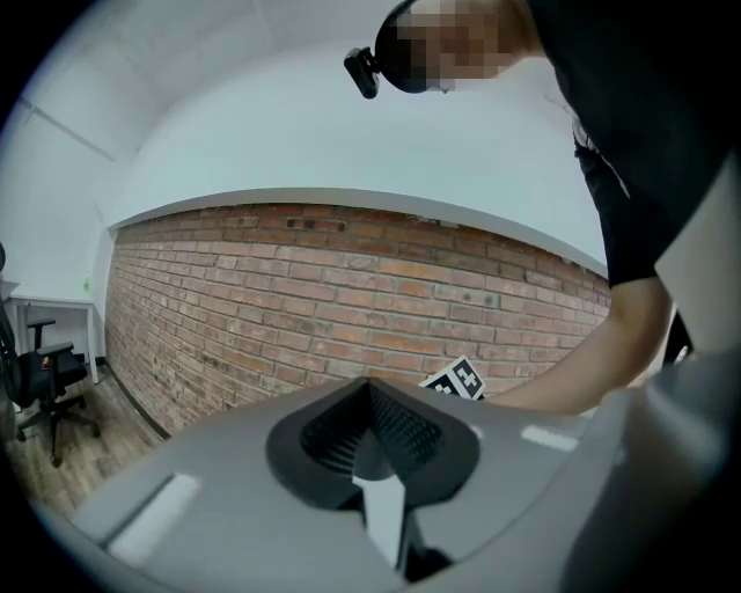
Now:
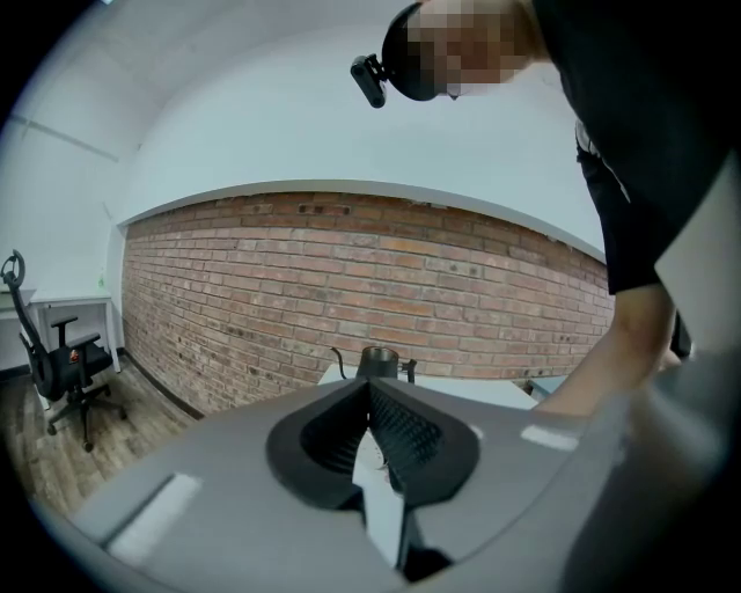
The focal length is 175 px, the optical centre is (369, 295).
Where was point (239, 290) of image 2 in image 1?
[215, 313]
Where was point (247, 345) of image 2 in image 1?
[222, 378]
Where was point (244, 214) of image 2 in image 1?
[227, 227]
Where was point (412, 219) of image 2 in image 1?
[419, 239]
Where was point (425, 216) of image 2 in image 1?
[433, 235]
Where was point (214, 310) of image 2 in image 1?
[189, 334]
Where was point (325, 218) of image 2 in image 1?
[317, 234]
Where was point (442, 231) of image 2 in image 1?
[453, 253]
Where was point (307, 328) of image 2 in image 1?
[290, 365]
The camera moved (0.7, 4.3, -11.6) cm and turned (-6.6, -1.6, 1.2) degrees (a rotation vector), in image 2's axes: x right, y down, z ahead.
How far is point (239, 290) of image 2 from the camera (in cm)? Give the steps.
In image 1: (215, 313)
Lens distortion: too large to triangulate
Depth by eye: about 69.8 cm
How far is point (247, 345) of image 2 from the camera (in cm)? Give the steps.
In image 1: (222, 378)
Lens distortion: too large to triangulate
Depth by eye: about 70.5 cm
